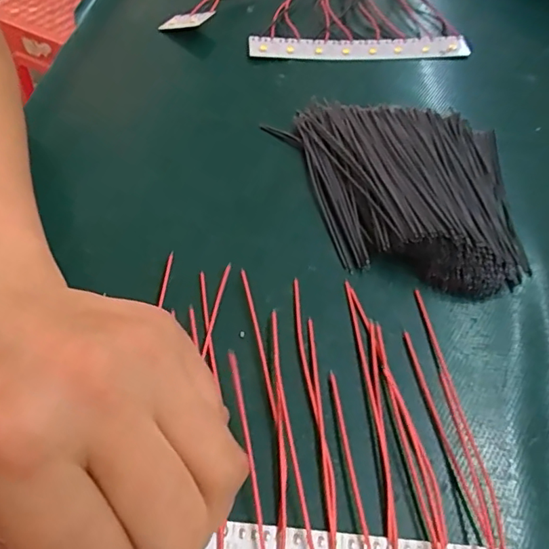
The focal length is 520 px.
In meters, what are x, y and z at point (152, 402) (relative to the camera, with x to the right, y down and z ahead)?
(-0.033, 0.035, 0.141)

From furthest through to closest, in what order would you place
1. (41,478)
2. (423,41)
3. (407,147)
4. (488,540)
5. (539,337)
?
(423,41) → (407,147) → (539,337) → (488,540) → (41,478)

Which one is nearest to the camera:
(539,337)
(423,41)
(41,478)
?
(41,478)

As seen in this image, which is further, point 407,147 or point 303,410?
point 407,147

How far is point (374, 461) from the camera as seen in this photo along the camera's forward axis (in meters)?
0.20

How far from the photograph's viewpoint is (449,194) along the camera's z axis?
0.849ft

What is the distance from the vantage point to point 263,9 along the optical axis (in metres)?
0.42

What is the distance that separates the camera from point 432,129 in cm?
29.5

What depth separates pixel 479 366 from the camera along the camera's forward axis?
0.23 metres

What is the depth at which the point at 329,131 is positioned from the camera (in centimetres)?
30.7

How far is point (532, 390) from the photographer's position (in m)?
0.22

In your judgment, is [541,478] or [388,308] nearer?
[541,478]

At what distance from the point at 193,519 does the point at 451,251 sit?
16.3 centimetres

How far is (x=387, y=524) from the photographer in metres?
0.19

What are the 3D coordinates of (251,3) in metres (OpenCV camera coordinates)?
(-0.018, -0.217, 0.416)

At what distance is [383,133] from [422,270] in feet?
0.30

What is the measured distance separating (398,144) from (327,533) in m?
0.20

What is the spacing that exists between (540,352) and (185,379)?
0.16 m

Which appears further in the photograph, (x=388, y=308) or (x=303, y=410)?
(x=388, y=308)

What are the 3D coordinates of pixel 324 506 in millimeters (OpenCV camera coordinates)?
(18, 85, 190)

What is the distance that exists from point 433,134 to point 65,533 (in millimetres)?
260

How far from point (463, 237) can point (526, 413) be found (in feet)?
0.26

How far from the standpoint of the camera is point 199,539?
0.14 m
